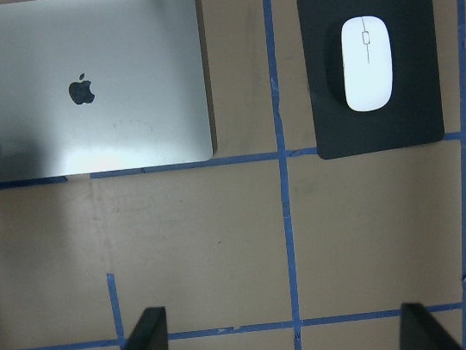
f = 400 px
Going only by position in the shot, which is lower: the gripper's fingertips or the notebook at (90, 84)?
the gripper's fingertips

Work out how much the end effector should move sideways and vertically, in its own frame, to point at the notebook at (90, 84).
left by 21.3 cm and up by 12.7 cm

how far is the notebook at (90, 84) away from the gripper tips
43.0 cm

